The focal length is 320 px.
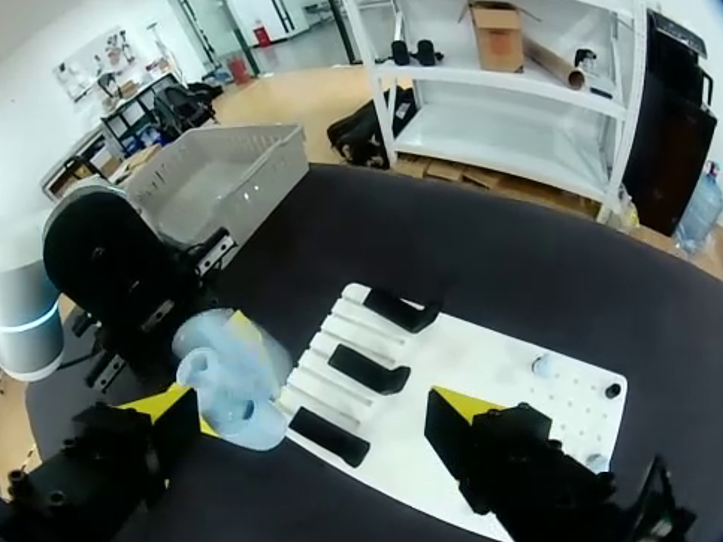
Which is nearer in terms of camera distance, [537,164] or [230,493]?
[230,493]

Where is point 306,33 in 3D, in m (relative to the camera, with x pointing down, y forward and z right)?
(-3.023, 3.129, -0.574)

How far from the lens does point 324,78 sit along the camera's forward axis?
2.855 metres

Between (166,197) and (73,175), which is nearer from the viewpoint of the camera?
(166,197)

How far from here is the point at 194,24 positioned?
2593 mm

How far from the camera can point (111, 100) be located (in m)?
2.648

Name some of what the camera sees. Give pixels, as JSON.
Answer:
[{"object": "case", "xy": [229, 371]}]

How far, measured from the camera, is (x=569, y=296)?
0.263 metres

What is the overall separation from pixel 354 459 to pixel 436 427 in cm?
11.9

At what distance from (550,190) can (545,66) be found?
607mm

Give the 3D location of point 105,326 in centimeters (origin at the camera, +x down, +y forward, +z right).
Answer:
(3.2, 14.2, -15.2)

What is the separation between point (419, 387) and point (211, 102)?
4299 mm

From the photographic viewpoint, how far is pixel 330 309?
1.016ft

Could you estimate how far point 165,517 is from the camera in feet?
0.634

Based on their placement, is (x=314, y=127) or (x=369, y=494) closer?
(x=369, y=494)

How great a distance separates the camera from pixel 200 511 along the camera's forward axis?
19.9 cm

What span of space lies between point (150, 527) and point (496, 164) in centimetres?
160.3

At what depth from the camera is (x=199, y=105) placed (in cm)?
211.5
